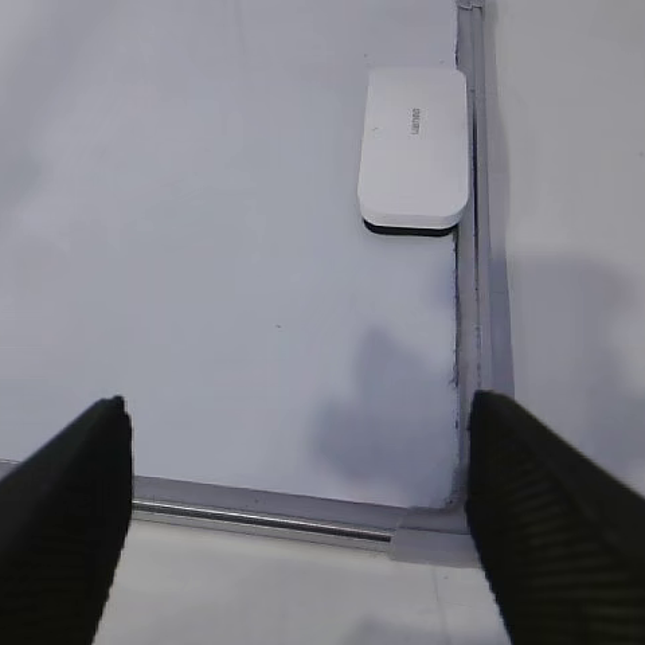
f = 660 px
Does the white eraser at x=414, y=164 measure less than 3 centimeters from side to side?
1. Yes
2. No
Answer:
2
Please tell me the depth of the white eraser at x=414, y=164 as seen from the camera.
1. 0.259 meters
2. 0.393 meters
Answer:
2
